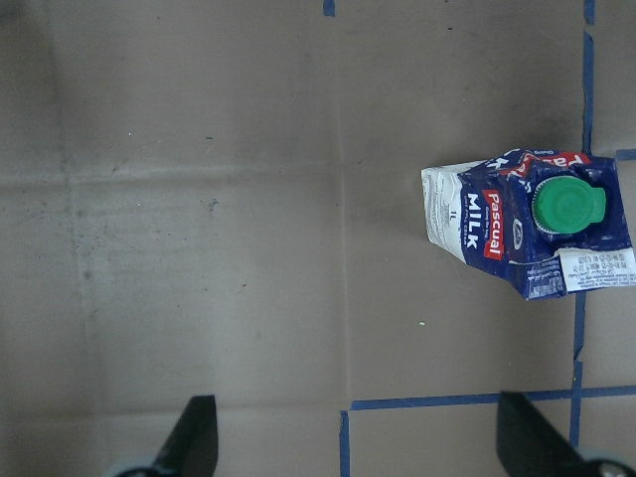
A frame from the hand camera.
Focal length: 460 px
Measure the straight-line distance from the point at (58, 162) to the point at (377, 362). Report lengths in cm. They're about 36.0 cm apart.
Measure the straight-line distance from the point at (186, 455) to the point at (462, 265). Report lengths in cm. They're about 37.8 cm apart.
Measure the straight-line distance from the point at (216, 352) to the point at (211, 236). Report lengths in cm. They're about 11.6 cm apart.
Please tell me the depth of the point at (462, 265) as seen from the camera. Report lengths in cm. About 45.0 cm.
What distance separates the point at (211, 236) from the camera, in cm? That's 44.1 cm.
